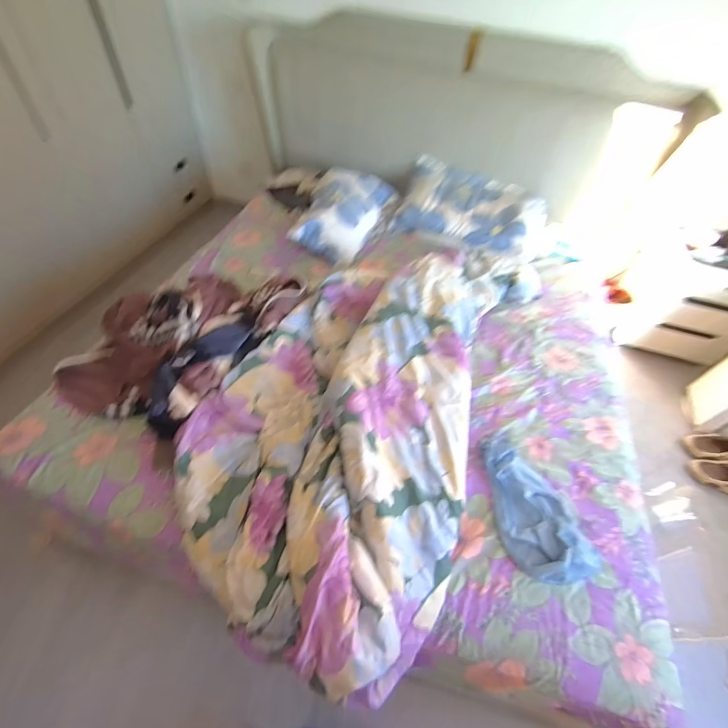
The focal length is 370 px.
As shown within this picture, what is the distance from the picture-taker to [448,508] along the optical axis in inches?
34.06

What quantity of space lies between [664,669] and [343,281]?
127.5 cm

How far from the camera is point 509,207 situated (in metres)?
1.705

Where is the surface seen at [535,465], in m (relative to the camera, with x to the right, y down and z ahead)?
(0.490, 0.292, 1.039)

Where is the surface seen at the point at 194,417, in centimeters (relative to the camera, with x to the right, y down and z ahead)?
(-43.9, 14.2, 93.5)

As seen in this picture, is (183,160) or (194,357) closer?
(194,357)

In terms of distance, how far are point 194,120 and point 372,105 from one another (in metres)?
1.046

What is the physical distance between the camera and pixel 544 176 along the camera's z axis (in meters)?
1.812

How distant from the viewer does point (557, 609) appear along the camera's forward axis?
2.584ft

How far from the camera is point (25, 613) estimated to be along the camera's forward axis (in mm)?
1168

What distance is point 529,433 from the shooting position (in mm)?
1099

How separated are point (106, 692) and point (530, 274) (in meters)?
2.006

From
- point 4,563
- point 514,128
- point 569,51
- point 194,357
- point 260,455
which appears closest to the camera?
point 260,455

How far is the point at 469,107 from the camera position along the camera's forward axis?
1821 mm

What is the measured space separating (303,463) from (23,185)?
1.645 m

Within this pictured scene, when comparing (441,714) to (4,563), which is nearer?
(441,714)

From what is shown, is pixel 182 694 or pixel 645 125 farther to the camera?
pixel 645 125

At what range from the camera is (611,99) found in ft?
5.055

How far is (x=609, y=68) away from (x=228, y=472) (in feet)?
6.664

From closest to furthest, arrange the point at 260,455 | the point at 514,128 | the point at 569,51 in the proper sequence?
the point at 260,455 → the point at 569,51 → the point at 514,128

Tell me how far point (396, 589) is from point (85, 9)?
2.287m

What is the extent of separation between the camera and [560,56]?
1.579m

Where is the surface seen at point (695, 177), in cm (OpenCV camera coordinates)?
(144.3, -80.9, 163.9)
